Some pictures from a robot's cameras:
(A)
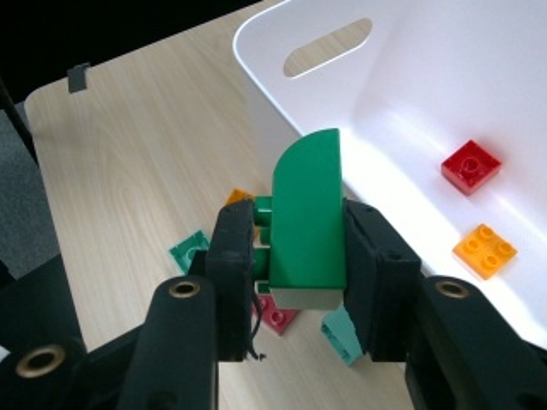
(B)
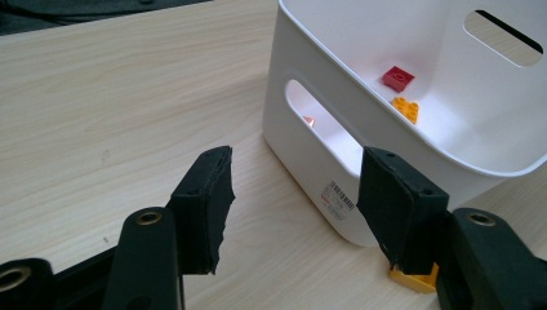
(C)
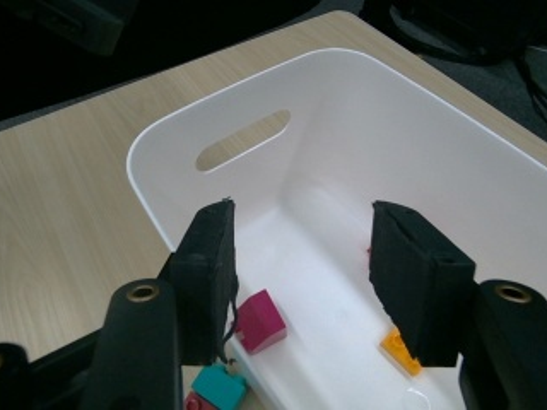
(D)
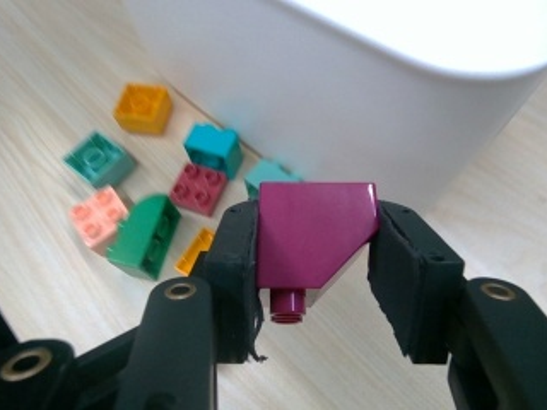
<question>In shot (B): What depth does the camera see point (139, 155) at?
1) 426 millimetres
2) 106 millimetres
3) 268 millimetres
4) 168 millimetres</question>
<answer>3)</answer>
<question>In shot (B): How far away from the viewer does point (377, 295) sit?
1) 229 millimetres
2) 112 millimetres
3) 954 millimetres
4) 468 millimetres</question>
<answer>1)</answer>
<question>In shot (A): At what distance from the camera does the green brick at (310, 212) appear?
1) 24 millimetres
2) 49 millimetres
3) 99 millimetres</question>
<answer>3)</answer>
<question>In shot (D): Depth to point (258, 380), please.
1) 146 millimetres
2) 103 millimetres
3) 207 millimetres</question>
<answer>3)</answer>
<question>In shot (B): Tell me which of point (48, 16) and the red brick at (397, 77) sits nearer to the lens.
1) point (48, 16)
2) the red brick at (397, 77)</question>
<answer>2)</answer>
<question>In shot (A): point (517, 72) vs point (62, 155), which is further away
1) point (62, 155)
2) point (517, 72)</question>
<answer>1)</answer>
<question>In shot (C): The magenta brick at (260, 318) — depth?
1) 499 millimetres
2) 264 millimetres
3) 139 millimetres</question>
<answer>2)</answer>
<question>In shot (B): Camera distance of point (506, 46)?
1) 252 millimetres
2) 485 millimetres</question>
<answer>2)</answer>
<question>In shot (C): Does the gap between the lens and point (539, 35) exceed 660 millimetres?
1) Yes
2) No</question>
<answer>1)</answer>
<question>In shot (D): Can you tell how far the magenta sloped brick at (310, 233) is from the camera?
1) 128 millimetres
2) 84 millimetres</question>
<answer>2)</answer>
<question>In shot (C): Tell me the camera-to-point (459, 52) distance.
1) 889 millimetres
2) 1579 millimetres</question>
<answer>2)</answer>
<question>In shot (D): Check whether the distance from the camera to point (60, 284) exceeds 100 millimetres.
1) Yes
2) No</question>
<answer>1)</answer>
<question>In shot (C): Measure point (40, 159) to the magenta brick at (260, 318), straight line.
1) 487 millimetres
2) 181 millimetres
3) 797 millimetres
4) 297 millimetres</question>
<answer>4)</answer>
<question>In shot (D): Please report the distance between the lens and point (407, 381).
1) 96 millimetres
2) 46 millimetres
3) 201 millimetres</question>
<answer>3)</answer>
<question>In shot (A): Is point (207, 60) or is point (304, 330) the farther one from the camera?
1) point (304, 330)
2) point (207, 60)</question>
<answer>2)</answer>
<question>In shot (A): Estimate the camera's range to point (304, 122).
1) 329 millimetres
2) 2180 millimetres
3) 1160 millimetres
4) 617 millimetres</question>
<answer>1)</answer>
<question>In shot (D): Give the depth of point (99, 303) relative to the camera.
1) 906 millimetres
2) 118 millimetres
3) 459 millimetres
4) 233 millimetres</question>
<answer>4)</answer>
